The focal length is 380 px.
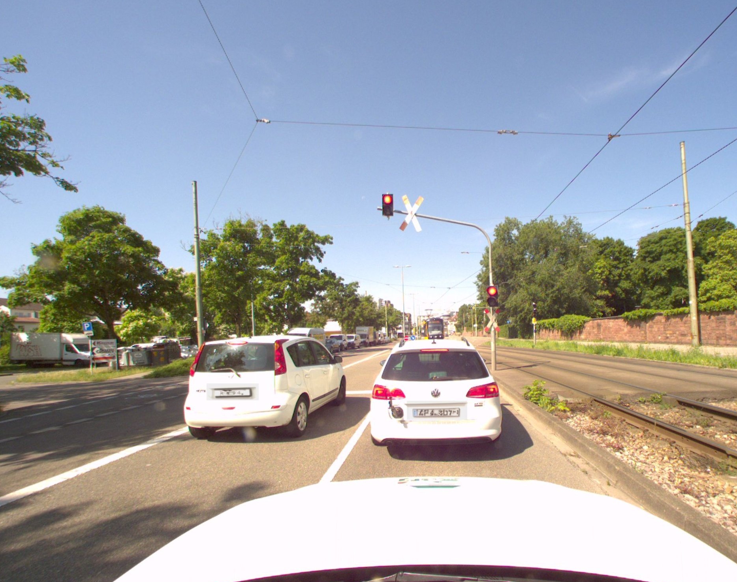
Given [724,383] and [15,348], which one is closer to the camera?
[724,383]

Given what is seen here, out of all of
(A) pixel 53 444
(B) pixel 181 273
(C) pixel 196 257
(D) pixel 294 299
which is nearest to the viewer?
(A) pixel 53 444

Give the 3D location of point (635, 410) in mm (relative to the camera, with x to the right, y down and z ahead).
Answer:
(4990, 2175, 6329)

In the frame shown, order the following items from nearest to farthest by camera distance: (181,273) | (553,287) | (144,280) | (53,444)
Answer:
(53,444) < (144,280) < (553,287) < (181,273)

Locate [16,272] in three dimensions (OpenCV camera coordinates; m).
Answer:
(-18.32, -0.78, 23.56)

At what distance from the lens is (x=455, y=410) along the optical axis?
13.7ft

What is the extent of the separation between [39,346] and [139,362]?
48.6 ft

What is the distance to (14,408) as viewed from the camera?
1253 centimetres

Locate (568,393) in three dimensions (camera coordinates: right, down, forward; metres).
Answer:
(4.02, 2.01, 6.99)

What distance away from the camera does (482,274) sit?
58.8 meters

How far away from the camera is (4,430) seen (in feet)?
28.3

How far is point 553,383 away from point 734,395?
143 inches

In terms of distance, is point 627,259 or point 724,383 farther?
point 627,259

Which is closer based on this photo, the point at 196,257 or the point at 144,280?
the point at 196,257

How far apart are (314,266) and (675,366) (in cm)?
2792

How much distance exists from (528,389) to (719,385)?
4.28 m

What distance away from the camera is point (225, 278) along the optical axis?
2488 centimetres

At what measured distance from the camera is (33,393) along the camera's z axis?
1615 cm

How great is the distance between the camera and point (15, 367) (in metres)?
38.0

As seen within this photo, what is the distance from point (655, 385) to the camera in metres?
7.68

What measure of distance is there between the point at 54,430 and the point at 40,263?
68.5ft

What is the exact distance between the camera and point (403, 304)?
1932 inches

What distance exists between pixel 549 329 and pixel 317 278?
2744 centimetres
